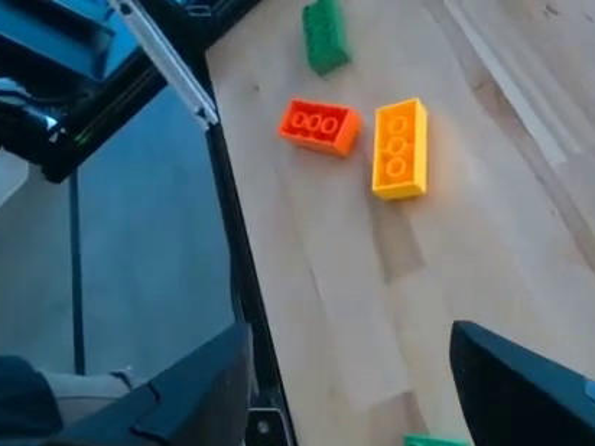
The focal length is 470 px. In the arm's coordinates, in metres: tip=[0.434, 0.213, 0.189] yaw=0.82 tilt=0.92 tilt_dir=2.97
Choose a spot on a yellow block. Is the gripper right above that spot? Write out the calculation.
Yellow block: at (400, 132)
Spot straight below the gripper: (539, 398)
Error right in the image ≈ -0.056 m
Error up in the image ≈ 0.182 m
Image right, in the arm's axes = (cos(yaw), sin(yaw)) = (cos(0.82), sin(0.82)) = (0.682, 0.731)
Image up, in the arm's axes = (-sin(yaw), cos(yaw)) = (-0.731, 0.682)
Move = error right × image right + error up × image up = -0.056 × (0.682, 0.731) + 0.182 × (-0.731, 0.682) = (-0.171, 0.083) m
Goal = tip + move = (0.434, 0.213) + (-0.171, 0.083) = (0.263, 0.296) m
Length of the move = √((-0.171)² + 0.083²) = 0.190 m
Lined up (within 0.02 m)? 0.190 ≥ 0.02, so no
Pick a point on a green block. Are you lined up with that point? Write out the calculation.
Green block: at (324, 23)
Spot straight below the gripper: (539, 398)
Error right in the image ≈ -0.116 m
Error up in the image ≈ 0.318 m
Image right, in the arm's axes = (cos(yaw), sin(yaw)) = (cos(0.82), sin(0.82)) = (0.682, 0.731)
Image up, in the arm's axes = (-sin(yaw), cos(yaw)) = (-0.731, 0.682)
Move = error right × image right + error up × image up = -0.116 × (0.682, 0.731) + 0.318 × (-0.731, 0.682) = (-0.312, 0.132) m
Goal = tip + move = (0.434, 0.213) + (-0.312, 0.132) = (0.122, 0.345) m
Length of the move = √((-0.312)² + 0.132²) = 0.339 m
Lined up (within 0.02 m)? 0.339 ≥ 0.02, so no
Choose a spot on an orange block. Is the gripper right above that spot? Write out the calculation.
Orange block: at (321, 127)
Spot straight below the gripper: (539, 398)
Error right in the image ≈ -0.120 m
Error up in the image ≈ 0.211 m
Image right, in the arm's axes = (cos(yaw), sin(yaw)) = (cos(0.82), sin(0.82)) = (0.682, 0.731)
Image up, in the arm's axes = (-sin(yaw), cos(yaw)) = (-0.731, 0.682)
Move = error right × image right + error up × image up = -0.120 × (0.682, 0.731) + 0.211 × (-0.731, 0.682) = (-0.236, 0.056) m
Goal = tip + move = (0.434, 0.213) + (-0.236, 0.056) = (0.198, 0.269) m
Length of the move = √((-0.236)² + 0.056²) = 0.243 m
Lined up (within 0.02 m)? 0.243 ≥ 0.02, so no
